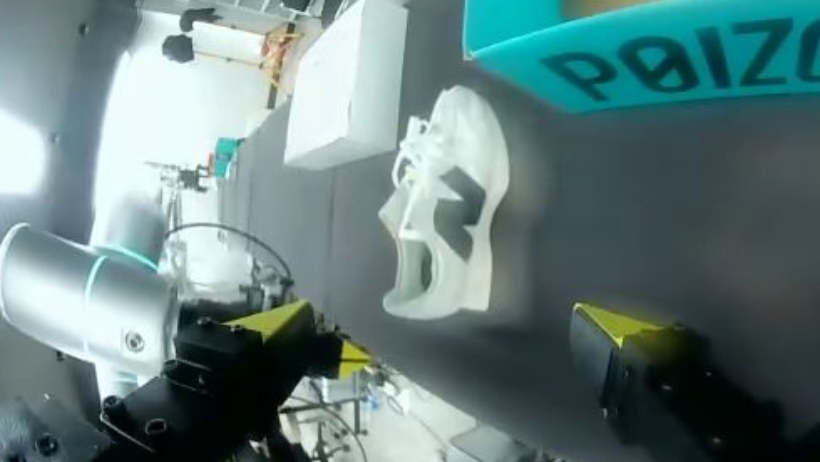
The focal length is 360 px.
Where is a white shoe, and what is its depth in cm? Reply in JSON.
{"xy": [452, 168], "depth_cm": 40.1}
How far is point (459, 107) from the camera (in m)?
0.42
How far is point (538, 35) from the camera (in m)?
0.21
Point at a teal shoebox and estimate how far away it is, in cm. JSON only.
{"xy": [516, 9], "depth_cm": 30.5}
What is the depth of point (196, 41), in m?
3.64
